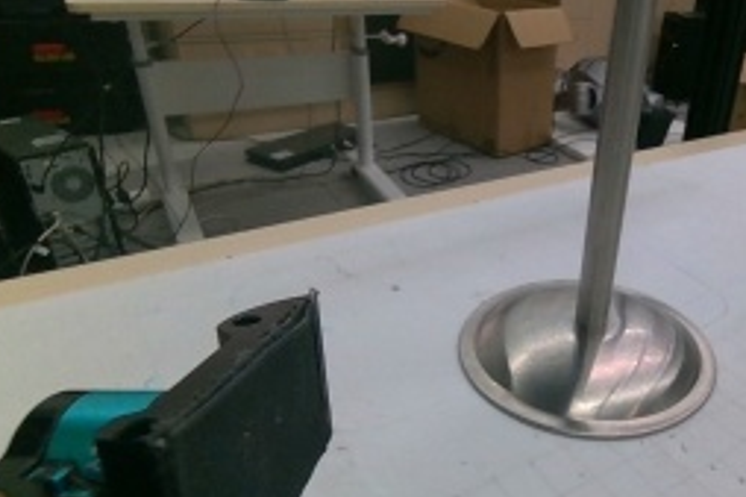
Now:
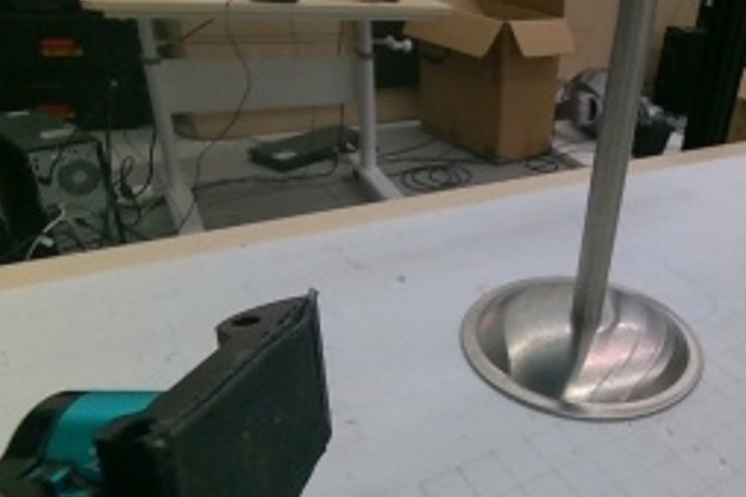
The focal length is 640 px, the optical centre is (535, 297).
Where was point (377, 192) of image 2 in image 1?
[376, 190]
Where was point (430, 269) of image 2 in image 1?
[425, 276]
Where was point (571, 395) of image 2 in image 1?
[576, 411]
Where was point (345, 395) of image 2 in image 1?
[335, 419]
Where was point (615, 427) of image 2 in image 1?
[625, 446]
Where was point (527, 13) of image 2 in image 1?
[523, 2]
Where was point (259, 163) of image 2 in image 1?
[256, 163]
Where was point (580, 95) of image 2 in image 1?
[578, 84]
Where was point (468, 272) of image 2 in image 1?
[465, 278]
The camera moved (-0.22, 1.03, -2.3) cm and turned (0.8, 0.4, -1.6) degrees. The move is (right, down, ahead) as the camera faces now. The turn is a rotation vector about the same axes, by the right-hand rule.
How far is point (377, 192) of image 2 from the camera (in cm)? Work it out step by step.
Same point in image 1: (376, 190)
Lens distortion: small
With the camera's turn undone = (376, 190) rotated by (-0.8, -0.4, 1.6) degrees = (375, 195)
Disparity in y = 195 - 192 = 3 px, too small to triangulate
Depth by eye: about 207.7 cm
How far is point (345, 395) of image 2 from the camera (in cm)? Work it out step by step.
Same point in image 1: (335, 419)
Lens distortion: small
With the camera's turn undone = (335, 419) rotated by (-0.8, -0.4, 1.6) degrees = (326, 423)
Disparity in y = 423 - 395 = 28 px
Pixels from centre = 423 - 297 = 126 px
Depth = (focal length * move down - pixels from centre * move ahead) / disparity = (640 * 1.03 - 126 * (-2.3)) / 28 = (659.2 - (-289.8)) / 28 = 949 / 28 = 33.9 cm
